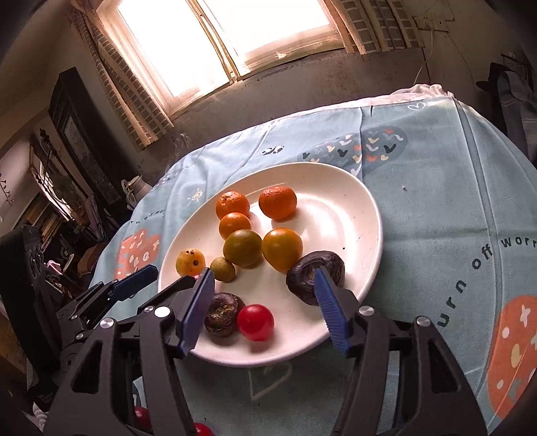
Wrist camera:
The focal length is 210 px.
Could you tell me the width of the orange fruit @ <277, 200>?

Approximately 0.045 m

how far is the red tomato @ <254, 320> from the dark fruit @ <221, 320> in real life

Approximately 0.040 m

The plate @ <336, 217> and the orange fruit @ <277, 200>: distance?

Approximately 0.069 m

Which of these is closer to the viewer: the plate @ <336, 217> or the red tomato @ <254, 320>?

The red tomato

